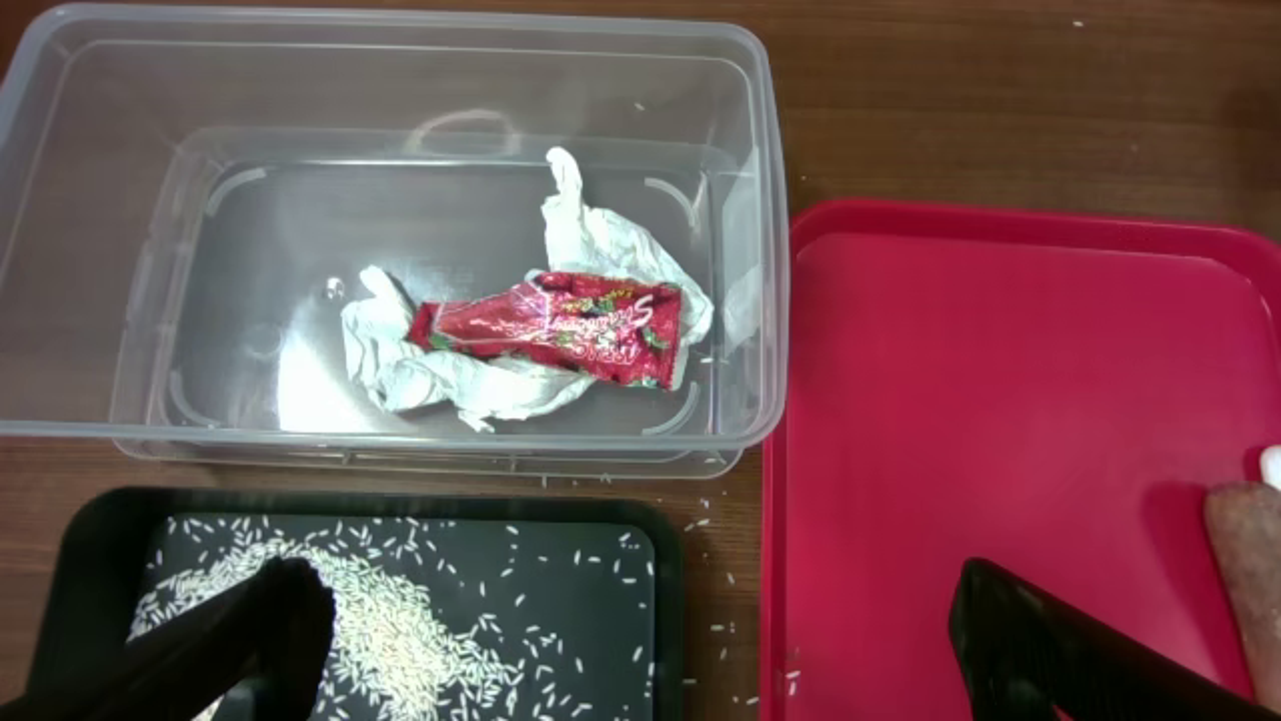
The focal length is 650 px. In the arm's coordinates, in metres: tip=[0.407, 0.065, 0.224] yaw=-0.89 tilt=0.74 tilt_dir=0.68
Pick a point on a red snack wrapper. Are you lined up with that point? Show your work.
Red snack wrapper: at (589, 323)
Where the gripper would land if lowered straight down: (633, 566)
Offset right in the image ≈ -0.024 m
Offset up in the image ≈ 0.116 m
Image right, in the arm's axes = (cos(yaw), sin(yaw)) = (cos(-0.89), sin(-0.89)) = (0.629, -0.777)
Image up, in the arm's axes = (-sin(yaw), cos(yaw)) = (0.777, 0.629)
Move = offset right × image right + offset up × image up = -0.024 × (0.629, -0.777) + 0.116 × (0.777, 0.629) = (0.075, 0.092) m
Goal = tip + move = (0.407, 0.065) + (0.075, 0.092) = (0.482, 0.157) m
Distance to move = √(0.075² + 0.092²) = 0.119 m
Lined up (within 0.02 m)? 0.119 ≥ 0.02, so no
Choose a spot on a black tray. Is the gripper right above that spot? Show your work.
Black tray: at (117, 531)
Where the gripper would land if lowered straight down: (633, 566)
Offset right in the image ≈ -0.242 m
Offset up in the image ≈ 0.012 m
Image right, in the arm's axes = (cos(yaw), sin(yaw)) = (cos(-0.89), sin(-0.89)) = (0.629, -0.777)
Image up, in the arm's axes = (-sin(yaw), cos(yaw)) = (0.777, 0.629)
Move = offset right × image right + offset up × image up = -0.242 × (0.629, -0.777) + 0.012 × (0.777, 0.629) = (-0.143, 0.196) m
Goal = tip + move = (0.407, 0.065) + (-0.143, 0.196) = (0.264, 0.261) m
Distance to move = √((-0.143)² + 0.196²) = 0.243 m
Lined up (within 0.02 m)? 0.243 ≥ 0.02, so no
